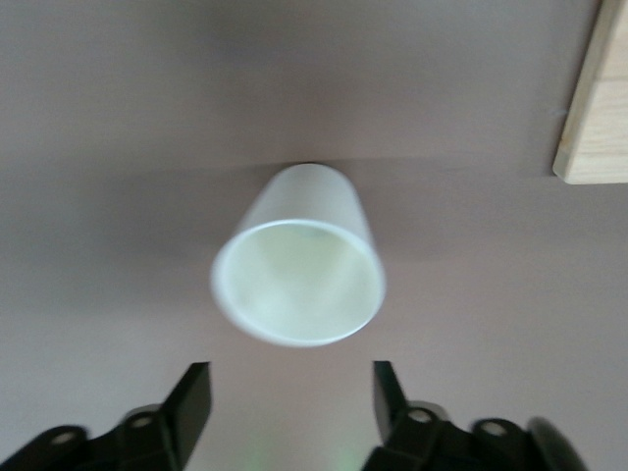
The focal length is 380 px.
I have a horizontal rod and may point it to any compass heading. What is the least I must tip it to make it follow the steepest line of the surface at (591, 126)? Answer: 2°
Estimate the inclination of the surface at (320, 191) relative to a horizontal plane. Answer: 83°
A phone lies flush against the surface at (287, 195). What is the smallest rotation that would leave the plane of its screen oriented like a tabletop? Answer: 83°
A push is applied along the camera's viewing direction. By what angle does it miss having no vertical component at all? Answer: 56°
